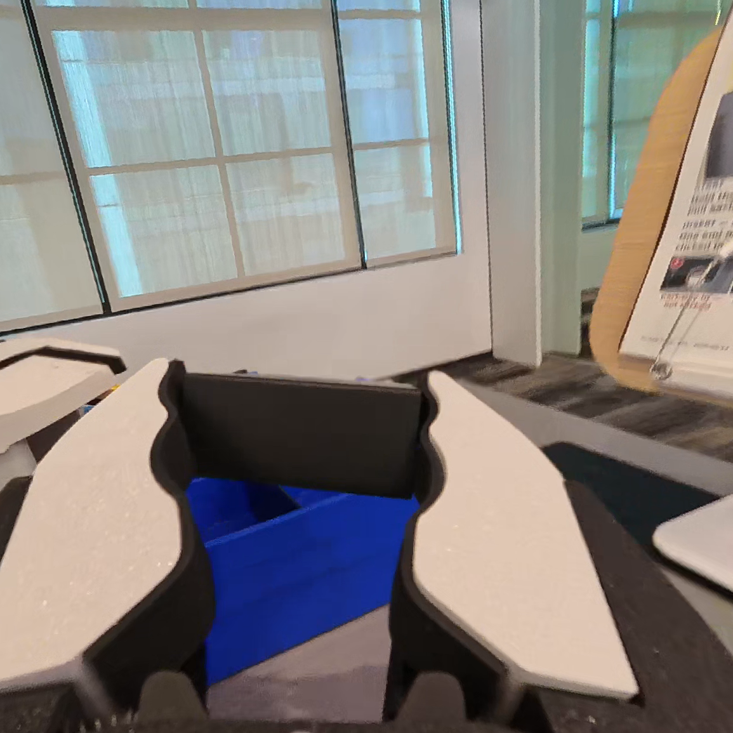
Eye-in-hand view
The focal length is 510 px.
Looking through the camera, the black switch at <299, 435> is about 110 mm away.
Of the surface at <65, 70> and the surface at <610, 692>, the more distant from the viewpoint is the surface at <65, 70>.
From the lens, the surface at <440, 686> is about 57 mm away.
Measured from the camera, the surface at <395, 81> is 3245 mm away.
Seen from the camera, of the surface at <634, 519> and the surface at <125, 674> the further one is the surface at <634, 519>.
